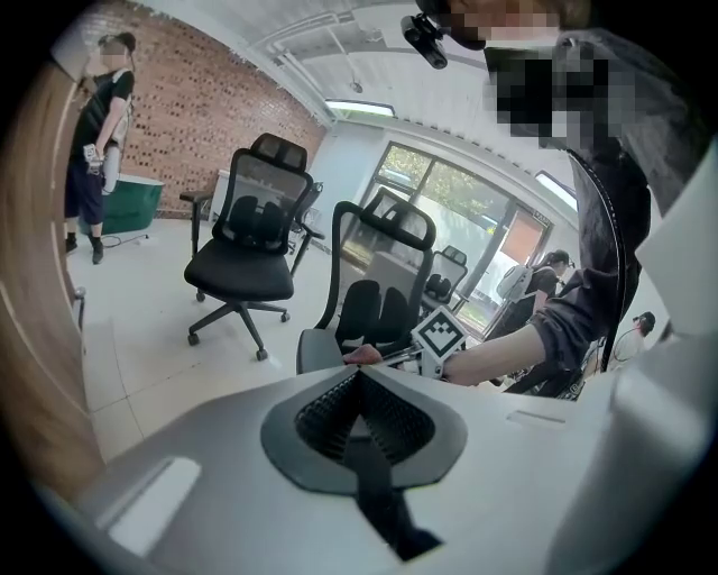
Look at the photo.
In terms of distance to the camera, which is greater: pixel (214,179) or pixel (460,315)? Pixel (460,315) is more distant.
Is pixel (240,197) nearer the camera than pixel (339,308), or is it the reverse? Pixel (339,308) is in front.
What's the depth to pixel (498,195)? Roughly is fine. The camera is 2.4 m from pixel (498,195).
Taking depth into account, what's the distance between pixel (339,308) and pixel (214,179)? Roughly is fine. Roughly 3.0 m in a straight line.
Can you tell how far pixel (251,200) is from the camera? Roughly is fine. About 0.9 m.
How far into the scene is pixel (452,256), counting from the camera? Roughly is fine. Estimated at 2.1 m.
